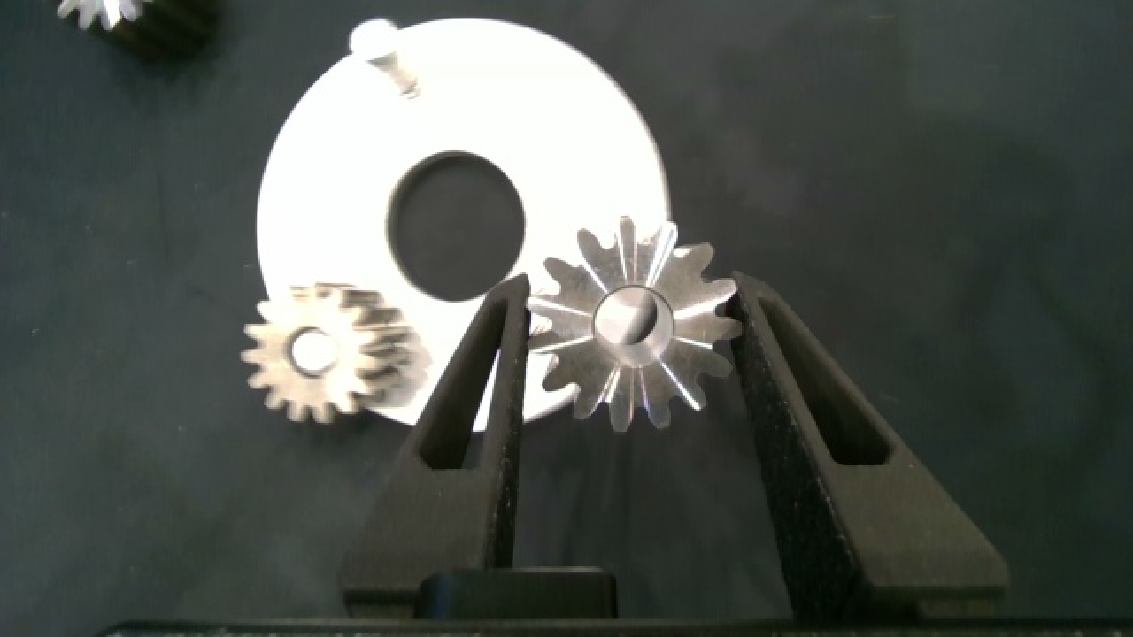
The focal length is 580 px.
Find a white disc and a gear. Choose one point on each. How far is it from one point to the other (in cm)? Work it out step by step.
White disc: pixel (514, 103), depth: about 19.3 cm
Gear: pixel (631, 337), depth: about 11.4 cm
Offset in the image plane: about 8.2 cm
Depth offset = 19.3 - 11.4 = 7.9 cm
Straight-line distance = sqrt(offset in the image plane^2 + depth offset^2) = sqrt(8.2^2 + 7.9^2) = 11.4 cm
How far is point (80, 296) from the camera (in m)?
0.211
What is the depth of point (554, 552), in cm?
20.0
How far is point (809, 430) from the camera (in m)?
0.081
